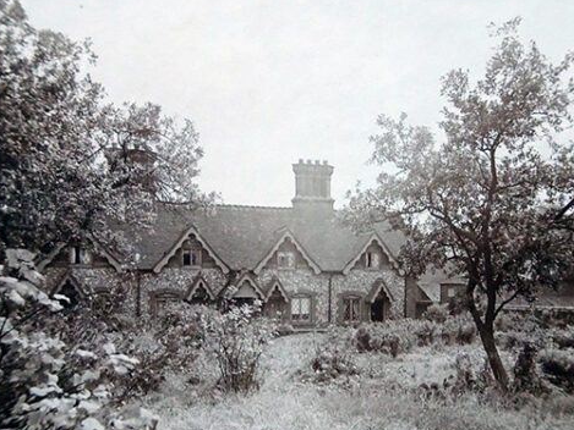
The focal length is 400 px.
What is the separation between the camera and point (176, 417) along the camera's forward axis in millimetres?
7154

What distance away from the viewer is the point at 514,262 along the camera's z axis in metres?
8.34

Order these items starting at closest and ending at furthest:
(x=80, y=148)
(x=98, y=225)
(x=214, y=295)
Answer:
(x=80, y=148)
(x=98, y=225)
(x=214, y=295)

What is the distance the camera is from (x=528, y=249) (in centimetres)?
801

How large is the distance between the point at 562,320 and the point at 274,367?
16443 millimetres

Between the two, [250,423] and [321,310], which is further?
[321,310]

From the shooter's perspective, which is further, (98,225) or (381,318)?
(381,318)

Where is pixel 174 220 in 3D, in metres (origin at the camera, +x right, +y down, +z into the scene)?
(-6.89, 0.36, 25.08)

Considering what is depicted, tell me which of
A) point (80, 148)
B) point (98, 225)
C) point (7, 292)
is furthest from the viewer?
point (98, 225)

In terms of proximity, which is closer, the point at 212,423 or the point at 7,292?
the point at 7,292

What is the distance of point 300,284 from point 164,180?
1204cm

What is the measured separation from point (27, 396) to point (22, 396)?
163 millimetres

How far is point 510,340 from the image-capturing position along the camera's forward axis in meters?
15.5

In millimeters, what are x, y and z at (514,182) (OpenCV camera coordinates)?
(5069, -721, 8543)

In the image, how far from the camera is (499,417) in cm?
684

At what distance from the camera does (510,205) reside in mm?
8100

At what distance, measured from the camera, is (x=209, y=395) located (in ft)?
28.7

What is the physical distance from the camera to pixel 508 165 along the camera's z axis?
28.6ft

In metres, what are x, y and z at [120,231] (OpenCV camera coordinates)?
(-7.79, 0.80, 19.32)

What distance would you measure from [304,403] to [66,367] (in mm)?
5327

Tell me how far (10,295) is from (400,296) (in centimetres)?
2532

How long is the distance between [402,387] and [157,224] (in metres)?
19.2

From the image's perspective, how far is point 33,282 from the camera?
2900 mm
